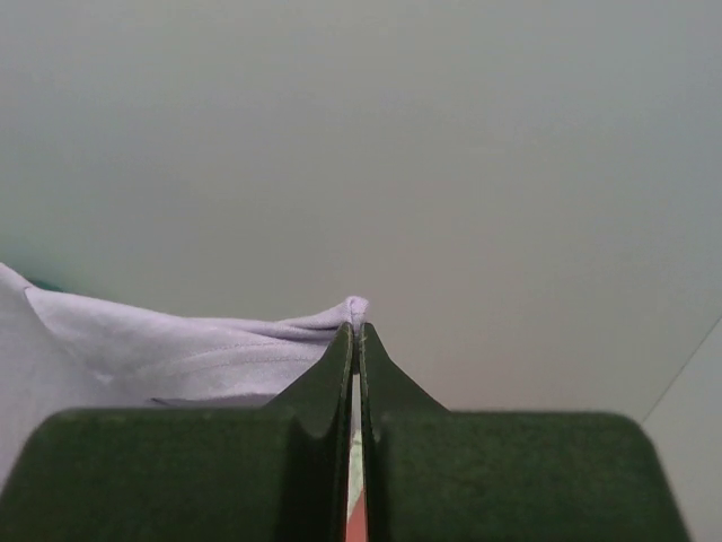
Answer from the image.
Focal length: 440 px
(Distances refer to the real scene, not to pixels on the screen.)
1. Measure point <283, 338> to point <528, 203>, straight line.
0.330 m
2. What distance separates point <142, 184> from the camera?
0.611 m
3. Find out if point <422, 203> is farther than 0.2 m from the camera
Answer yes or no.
Yes
